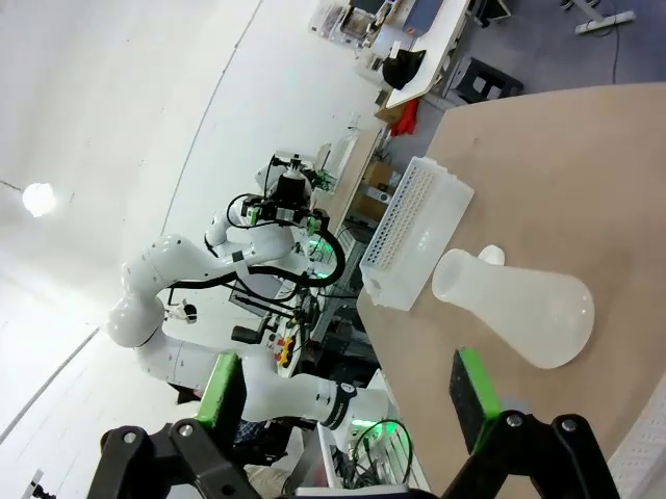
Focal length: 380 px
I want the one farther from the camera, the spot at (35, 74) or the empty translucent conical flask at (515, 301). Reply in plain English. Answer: Between the spot at (35, 74) and the empty translucent conical flask at (515, 301), the greater distance from the camera belongs to the spot at (35, 74).
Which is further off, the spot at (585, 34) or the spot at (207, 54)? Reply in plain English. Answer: Between the spot at (585, 34) and the spot at (207, 54), the one lying at greater depth is the spot at (207, 54).
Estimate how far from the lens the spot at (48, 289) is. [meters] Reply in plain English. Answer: From the lens, the spot at (48, 289) is about 3.32m away.
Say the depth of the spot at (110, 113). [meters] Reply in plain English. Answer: In this image, the depth of the spot at (110, 113) is roughly 3.61m.
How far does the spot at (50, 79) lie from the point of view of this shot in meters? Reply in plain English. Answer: Measured from the camera, the spot at (50, 79) is 3.12m away.
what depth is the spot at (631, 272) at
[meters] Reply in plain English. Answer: From where the picture was taken, the spot at (631, 272) is about 0.29m away.
